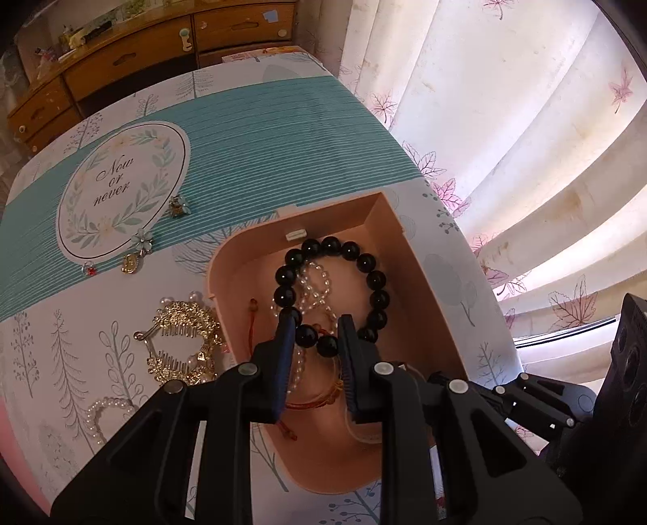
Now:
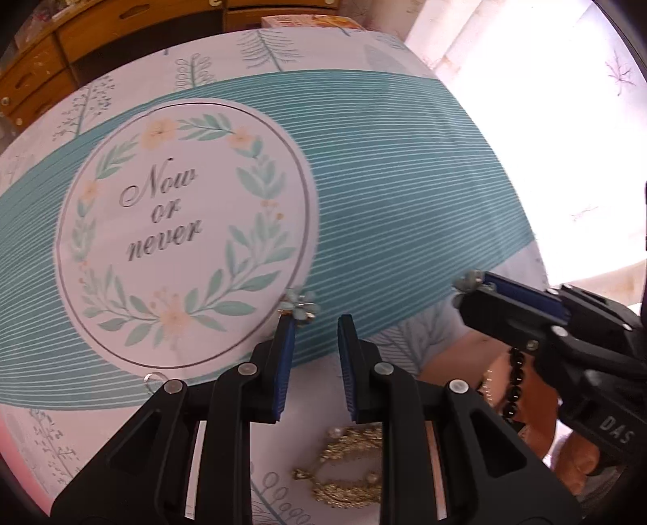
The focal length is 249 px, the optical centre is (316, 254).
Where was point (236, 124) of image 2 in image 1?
[159, 133]
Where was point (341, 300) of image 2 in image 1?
[187, 214]
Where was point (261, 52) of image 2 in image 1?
[188, 87]
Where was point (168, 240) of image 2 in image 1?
[113, 193]
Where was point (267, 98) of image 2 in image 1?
[181, 115]
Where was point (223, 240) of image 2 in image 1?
[137, 189]
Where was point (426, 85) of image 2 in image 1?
[311, 82]
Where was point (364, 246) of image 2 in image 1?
[209, 183]
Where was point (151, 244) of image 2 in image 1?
[105, 196]
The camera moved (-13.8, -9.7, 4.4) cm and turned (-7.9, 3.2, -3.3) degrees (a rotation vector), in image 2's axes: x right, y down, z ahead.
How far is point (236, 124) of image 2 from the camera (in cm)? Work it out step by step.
In image 1: (159, 133)
Lens distortion: too large to triangulate
Depth by eye ≈ 15.9 cm
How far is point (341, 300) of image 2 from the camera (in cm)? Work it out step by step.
In image 1: (187, 214)
Lens distortion: too large to triangulate
Depth by eye ≈ 14.2 cm
